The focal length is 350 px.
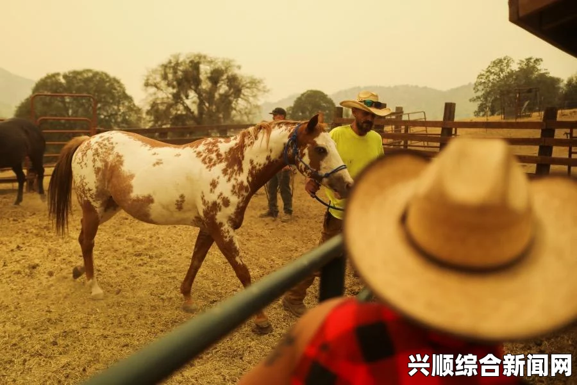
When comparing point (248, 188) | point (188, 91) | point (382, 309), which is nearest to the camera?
point (382, 309)

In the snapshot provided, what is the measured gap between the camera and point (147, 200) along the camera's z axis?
3211 millimetres

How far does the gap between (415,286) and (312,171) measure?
241 centimetres

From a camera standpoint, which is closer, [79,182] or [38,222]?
[79,182]

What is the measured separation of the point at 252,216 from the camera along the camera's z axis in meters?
6.90

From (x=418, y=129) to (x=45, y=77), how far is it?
25743 mm

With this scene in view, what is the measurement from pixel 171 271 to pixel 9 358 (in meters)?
1.83

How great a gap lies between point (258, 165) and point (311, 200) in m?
5.62

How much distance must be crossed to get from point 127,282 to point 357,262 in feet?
13.0

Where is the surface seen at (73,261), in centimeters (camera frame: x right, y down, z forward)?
(-271, 86, 445)

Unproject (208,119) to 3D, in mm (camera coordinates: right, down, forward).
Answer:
(-5564, -5054, 24469)

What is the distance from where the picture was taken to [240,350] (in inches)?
110

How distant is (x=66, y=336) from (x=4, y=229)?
369 centimetres

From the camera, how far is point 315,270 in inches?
43.2

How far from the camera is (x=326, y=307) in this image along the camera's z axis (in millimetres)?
704

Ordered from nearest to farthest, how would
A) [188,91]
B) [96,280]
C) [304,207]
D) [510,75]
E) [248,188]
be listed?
[248,188], [96,280], [304,207], [188,91], [510,75]

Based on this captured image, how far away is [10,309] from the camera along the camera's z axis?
325 centimetres

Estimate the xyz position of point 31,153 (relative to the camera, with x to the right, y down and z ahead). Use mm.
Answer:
(-5271, -801, 7246)

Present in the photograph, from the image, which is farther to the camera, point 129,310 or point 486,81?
point 486,81

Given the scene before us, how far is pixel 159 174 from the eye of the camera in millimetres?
3195

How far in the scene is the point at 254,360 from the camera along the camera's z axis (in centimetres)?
271

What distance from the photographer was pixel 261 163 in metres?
3.08

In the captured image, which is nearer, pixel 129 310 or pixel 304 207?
pixel 129 310
